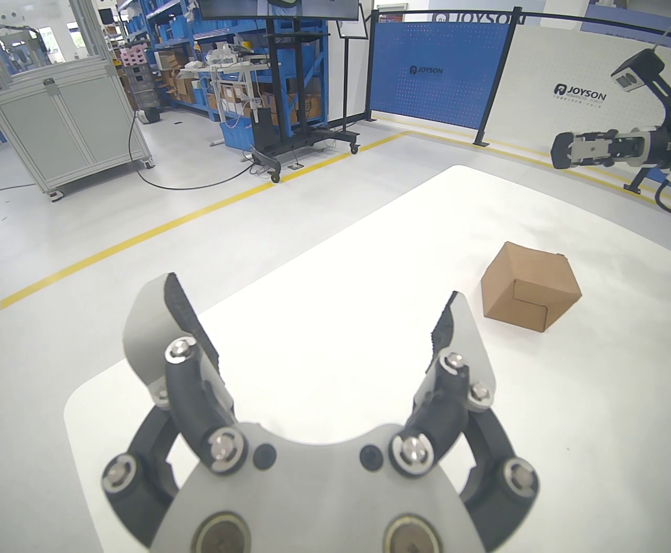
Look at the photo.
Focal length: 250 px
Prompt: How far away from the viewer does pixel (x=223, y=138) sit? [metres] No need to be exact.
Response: The depth is 2.9 m.

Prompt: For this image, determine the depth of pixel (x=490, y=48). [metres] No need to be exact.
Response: The camera is 2.1 m from pixel (x=490, y=48).

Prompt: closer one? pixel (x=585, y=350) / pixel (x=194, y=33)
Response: Pixel (x=585, y=350) is closer to the camera.

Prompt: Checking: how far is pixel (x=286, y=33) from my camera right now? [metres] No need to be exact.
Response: 1.7 m from the camera.

